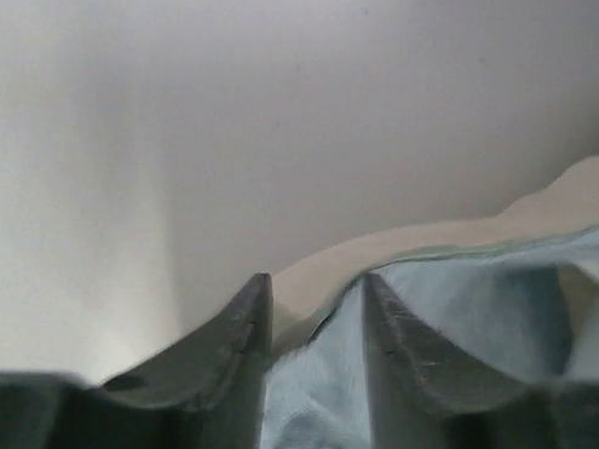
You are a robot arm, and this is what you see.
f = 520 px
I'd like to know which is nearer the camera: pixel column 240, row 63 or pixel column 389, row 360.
pixel column 389, row 360

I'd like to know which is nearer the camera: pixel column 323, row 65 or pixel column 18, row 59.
pixel column 18, row 59

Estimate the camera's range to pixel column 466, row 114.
15.5 inches

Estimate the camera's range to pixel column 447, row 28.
15.1 inches

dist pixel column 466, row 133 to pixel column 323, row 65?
5.0 inches

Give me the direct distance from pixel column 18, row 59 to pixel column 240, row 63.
4.7 inches

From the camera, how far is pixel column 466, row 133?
15.5 inches

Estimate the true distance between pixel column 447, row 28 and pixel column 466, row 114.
2.6 inches

